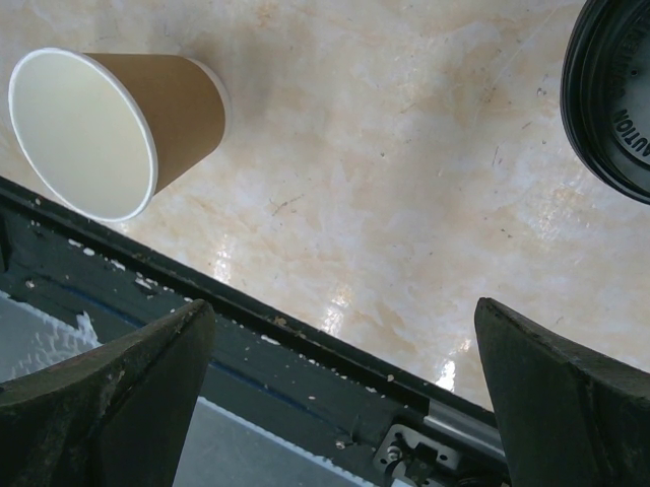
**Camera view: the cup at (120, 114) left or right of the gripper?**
The answer is left.

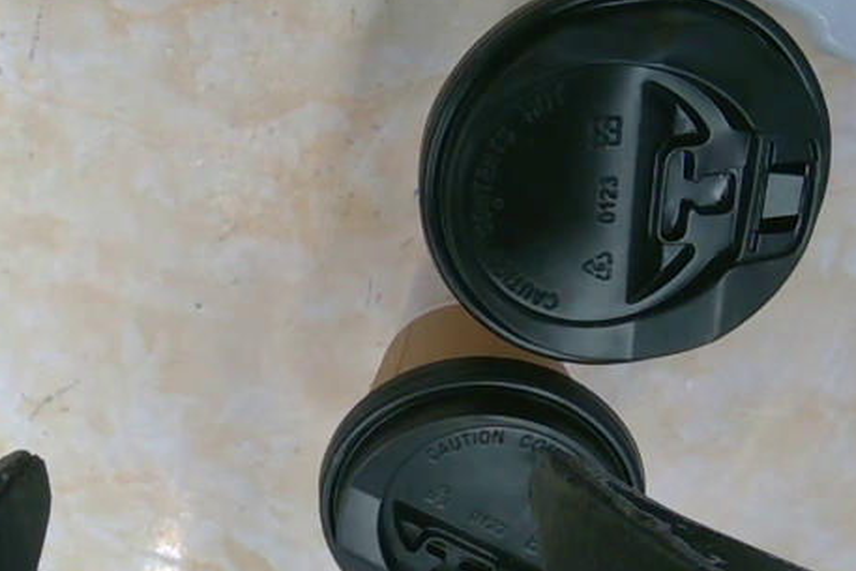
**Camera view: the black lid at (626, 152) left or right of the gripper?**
The answer is right.

